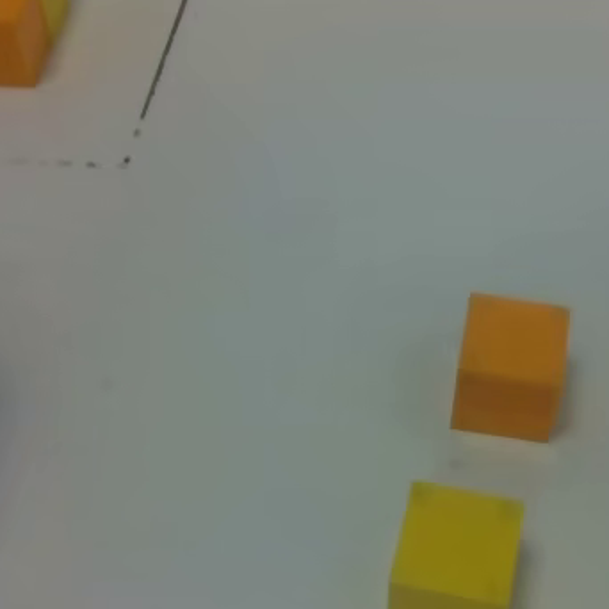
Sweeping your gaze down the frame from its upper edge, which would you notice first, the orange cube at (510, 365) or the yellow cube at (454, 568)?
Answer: the orange cube
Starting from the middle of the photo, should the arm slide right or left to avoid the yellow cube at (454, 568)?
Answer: left
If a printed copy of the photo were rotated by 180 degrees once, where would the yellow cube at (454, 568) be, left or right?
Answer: left
